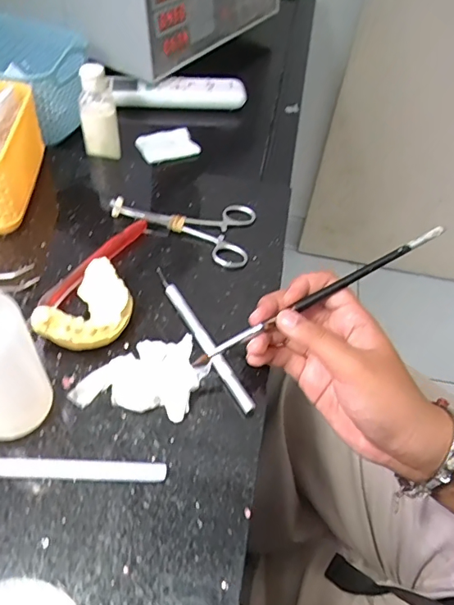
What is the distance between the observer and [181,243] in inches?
15.54

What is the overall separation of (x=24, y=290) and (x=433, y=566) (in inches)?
15.28

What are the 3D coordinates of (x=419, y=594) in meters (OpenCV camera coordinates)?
(0.154, 0.234, 0.380)

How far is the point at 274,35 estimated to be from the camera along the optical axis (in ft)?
2.377

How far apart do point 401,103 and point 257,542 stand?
93.1 cm

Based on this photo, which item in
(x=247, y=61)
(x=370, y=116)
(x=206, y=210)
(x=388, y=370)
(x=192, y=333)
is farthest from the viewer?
(x=370, y=116)

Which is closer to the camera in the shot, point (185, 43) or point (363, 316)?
point (363, 316)

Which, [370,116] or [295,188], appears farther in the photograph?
[295,188]

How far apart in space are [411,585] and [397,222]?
1095mm

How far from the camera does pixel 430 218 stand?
129.0 centimetres

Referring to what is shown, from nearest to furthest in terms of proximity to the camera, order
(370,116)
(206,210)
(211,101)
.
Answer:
(206,210)
(211,101)
(370,116)

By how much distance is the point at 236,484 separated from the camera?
0.895ft

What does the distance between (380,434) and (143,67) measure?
47.7 centimetres

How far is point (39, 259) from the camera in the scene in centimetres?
37.1

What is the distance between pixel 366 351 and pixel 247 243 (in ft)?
0.514

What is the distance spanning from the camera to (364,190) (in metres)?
1.293

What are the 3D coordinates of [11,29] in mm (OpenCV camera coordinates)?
(-239, -303, 525)

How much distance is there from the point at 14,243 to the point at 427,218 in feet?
3.861

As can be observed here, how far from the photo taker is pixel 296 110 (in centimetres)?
58.6

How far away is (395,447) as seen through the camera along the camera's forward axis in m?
0.279

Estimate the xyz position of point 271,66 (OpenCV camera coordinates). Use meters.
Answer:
(0.065, -0.342, 0.688)

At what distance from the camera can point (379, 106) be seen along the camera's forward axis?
1106 mm
